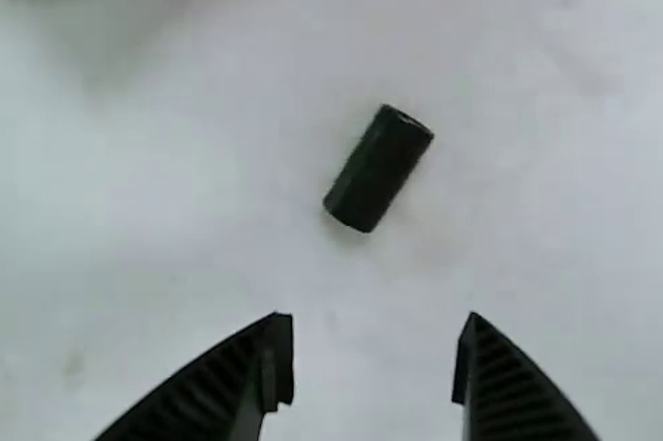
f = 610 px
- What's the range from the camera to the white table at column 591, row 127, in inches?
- 7.1 in
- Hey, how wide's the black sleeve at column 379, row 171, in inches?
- 0.7 in
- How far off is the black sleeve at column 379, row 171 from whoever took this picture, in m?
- 0.177 m
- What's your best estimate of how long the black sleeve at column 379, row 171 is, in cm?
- 3.6 cm
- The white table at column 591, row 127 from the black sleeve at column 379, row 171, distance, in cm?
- 6.4 cm
